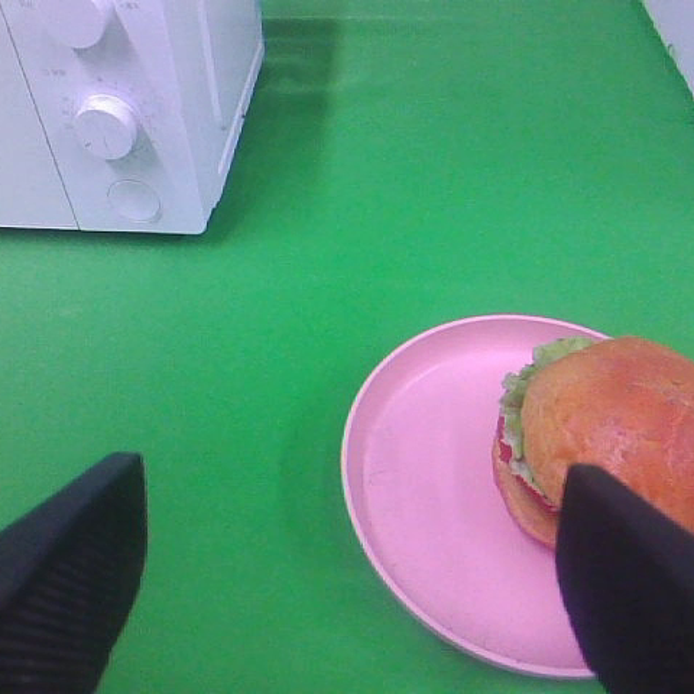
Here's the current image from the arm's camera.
### The round button located at (133, 198) width (cm)? Leave out the unit.
3.6

### From the camera's point of view, is the burger or the microwave farther away?
microwave

### How far apart are the round button located at (133, 198) and the microwave located at (52, 114) in real space, point to point (cm)? Leave out the unit.
7.4

